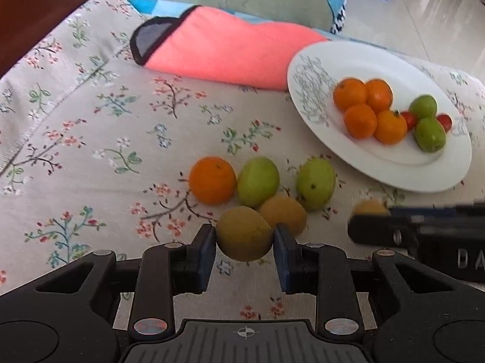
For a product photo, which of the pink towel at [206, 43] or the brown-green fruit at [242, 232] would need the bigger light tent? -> the pink towel
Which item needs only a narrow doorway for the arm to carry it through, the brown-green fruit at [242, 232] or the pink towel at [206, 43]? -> the brown-green fruit
